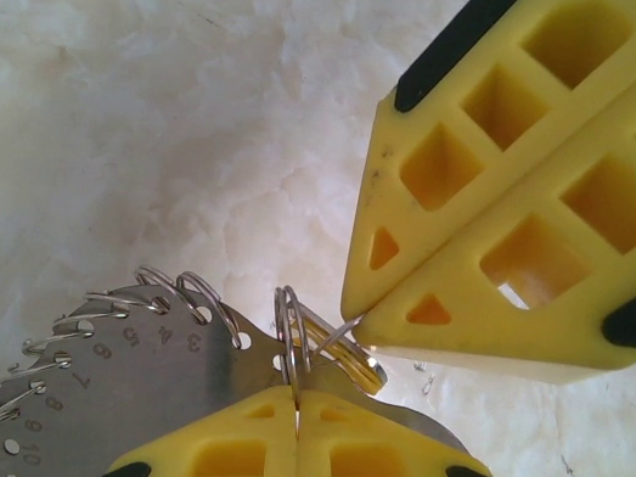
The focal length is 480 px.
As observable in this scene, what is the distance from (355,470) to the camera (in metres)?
0.073

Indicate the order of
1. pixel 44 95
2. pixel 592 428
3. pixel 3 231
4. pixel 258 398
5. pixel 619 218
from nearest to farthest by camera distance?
pixel 619 218
pixel 258 398
pixel 3 231
pixel 44 95
pixel 592 428

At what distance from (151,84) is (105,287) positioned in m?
0.102

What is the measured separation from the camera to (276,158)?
23.9cm

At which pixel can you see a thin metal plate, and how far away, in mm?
[119, 394], 106 mm

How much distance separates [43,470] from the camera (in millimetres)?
111

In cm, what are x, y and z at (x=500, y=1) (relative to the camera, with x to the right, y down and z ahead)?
(2.6, -3.4, 6.9)

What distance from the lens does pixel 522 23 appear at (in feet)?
0.221

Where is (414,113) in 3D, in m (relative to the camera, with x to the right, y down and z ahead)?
(0.015, -0.019, 0.074)

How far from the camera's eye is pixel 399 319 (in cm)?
7.2

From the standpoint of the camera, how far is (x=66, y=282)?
0.175 metres

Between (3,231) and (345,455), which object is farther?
(3,231)

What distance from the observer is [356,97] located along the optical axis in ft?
0.922

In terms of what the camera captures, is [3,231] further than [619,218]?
Yes

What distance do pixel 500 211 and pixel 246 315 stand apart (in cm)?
15.0

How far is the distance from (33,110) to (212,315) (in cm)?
15.1

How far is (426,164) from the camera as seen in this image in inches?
3.03

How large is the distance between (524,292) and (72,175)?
17.9 cm
